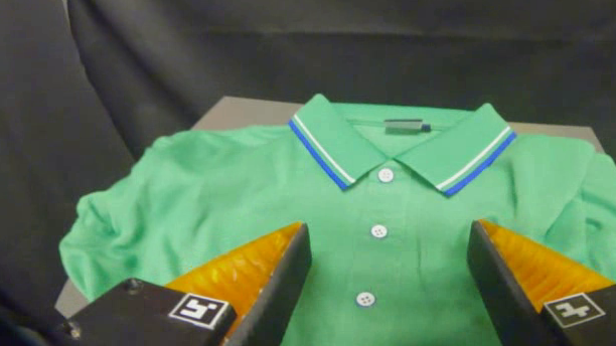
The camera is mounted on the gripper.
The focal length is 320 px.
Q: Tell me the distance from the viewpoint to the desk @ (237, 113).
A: 0.302 meters
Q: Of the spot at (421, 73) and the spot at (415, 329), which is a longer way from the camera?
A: The spot at (421, 73)
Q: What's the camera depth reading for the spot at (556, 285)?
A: 0.080 meters
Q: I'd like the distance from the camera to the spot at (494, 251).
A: 0.111 meters
